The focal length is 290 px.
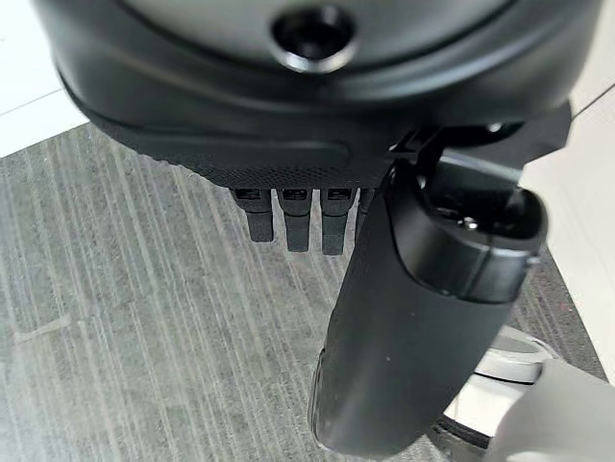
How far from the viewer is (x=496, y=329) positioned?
0.063m

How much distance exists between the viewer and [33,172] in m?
0.615

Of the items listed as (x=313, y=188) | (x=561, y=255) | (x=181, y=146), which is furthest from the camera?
(x=561, y=255)

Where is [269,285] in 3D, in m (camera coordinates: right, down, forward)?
(-0.101, 0.083, 0.563)

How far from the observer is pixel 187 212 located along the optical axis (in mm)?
589

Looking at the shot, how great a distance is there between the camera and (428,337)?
0.222ft

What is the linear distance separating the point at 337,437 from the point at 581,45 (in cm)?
12.5

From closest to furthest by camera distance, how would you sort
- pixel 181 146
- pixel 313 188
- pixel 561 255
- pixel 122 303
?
pixel 181 146, pixel 313 188, pixel 561 255, pixel 122 303

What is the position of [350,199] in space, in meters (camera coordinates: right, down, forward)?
(0.011, -0.017, 0.117)

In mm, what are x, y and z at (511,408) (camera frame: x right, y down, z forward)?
(99, 87, 152)

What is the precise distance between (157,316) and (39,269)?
0.269 metres

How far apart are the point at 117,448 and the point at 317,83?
29.05 inches

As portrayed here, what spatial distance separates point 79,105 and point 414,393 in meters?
0.102

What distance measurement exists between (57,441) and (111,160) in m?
0.558

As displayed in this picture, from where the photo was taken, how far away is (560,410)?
0.451ft

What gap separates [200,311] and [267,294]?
0.135 meters

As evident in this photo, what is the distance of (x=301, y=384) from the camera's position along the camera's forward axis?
1.766ft

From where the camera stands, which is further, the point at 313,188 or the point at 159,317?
the point at 159,317

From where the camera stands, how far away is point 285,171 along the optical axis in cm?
7.4

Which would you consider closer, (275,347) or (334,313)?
(334,313)

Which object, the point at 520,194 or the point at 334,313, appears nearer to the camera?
the point at 520,194

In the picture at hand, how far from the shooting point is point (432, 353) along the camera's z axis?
70mm

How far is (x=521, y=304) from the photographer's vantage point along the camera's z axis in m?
0.534
